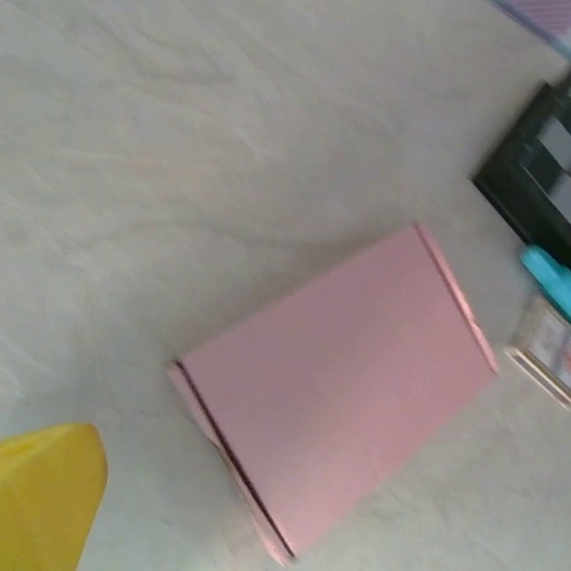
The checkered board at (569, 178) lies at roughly 18.8 inches from the camera.
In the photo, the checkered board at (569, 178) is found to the right of the gripper.
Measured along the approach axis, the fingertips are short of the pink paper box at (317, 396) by 7.1 inches.
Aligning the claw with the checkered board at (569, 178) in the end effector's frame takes 7.6 inches right and 2.8 inches down.
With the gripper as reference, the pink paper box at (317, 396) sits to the left.
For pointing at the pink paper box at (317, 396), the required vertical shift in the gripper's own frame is down.
